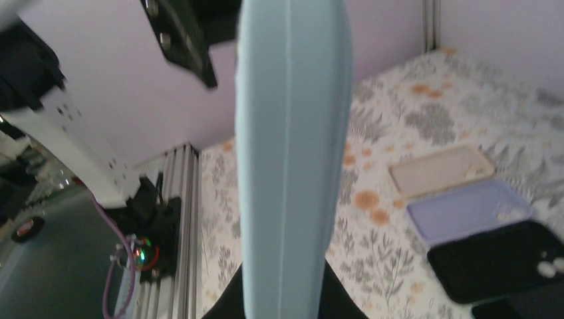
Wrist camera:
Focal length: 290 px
Between the black case at (499, 260) and the lavender case at (469, 209), the more distant from the lens is the lavender case.
The longest side of the beige case at (442, 171) is approximately 155 mm.
Physically, the lavender case at (469, 209) is about 152 mm in length.
Straight-line distance, the black case at (499, 260) to the beige case at (442, 171): 165 mm.
In camera coordinates, the beige case at (442, 171) has a depth of 481 mm.
